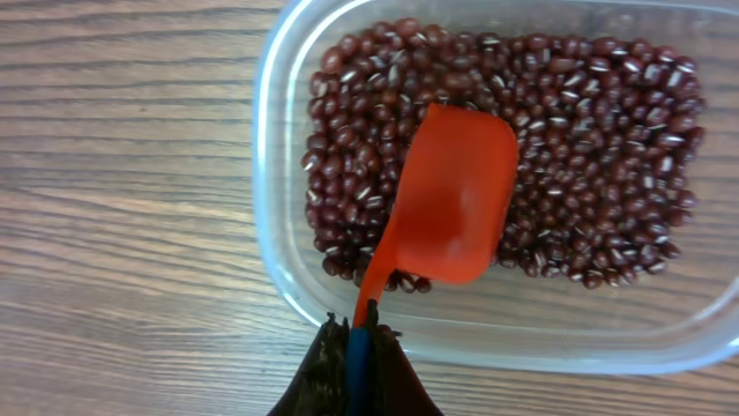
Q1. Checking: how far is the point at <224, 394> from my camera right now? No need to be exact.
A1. approx. 22 centimetres

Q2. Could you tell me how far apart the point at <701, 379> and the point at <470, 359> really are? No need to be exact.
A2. approx. 12 centimetres

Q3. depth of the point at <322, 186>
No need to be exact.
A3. approx. 15 centimetres

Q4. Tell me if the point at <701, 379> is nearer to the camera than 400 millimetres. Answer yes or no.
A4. yes

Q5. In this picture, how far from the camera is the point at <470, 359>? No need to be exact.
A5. approx. 20 centimetres

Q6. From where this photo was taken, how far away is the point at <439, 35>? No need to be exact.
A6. approx. 13 centimetres

